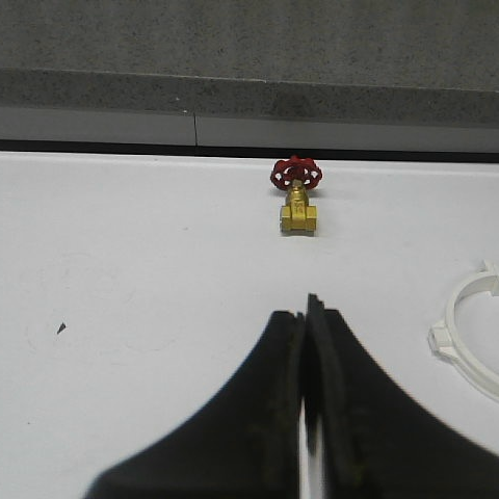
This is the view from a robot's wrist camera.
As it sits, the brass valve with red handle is 1.7 inches tall.
